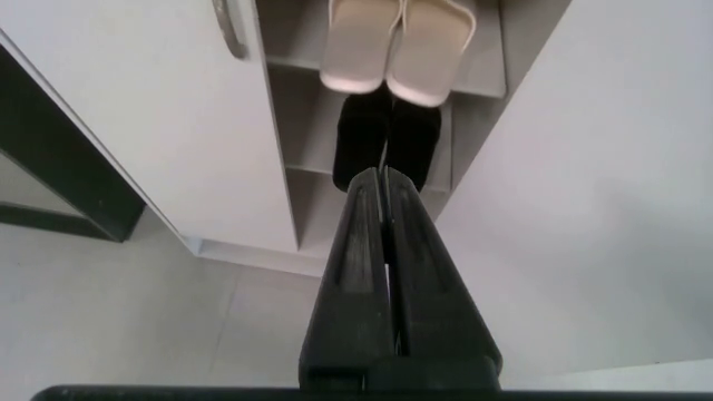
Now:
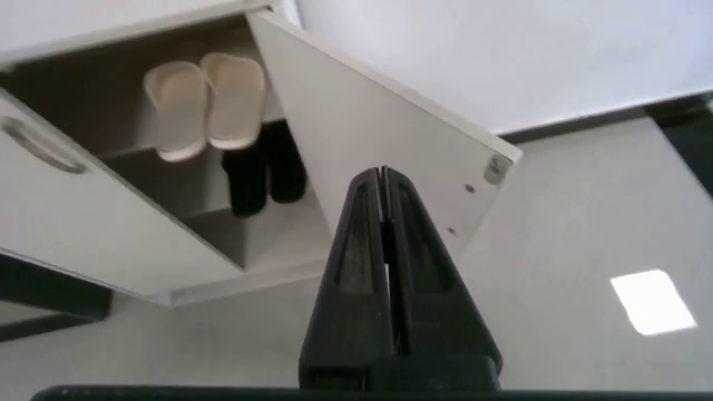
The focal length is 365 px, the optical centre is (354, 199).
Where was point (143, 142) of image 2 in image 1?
[299, 58]
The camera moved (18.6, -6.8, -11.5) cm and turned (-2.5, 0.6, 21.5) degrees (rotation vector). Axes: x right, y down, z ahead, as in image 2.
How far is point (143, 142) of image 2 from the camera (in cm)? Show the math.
Match in image 1: (299, 58)
Lens distortion: small
Corrected for the turn = (299, 58) rotated by (2.5, -0.6, -21.5) degrees = (242, 71)
Parallax in x = 242 - 143 = 99 px
Pixels from centre = 242 - 354 = -112 px
Depth = (focal length · move right - pixels from centre · move ahead) / parallax = (365 · 18.6 - (-112) · (-11.5)) / 99 = (6789 - 1288) / 99 = 5501 / 99 = 55.6 cm
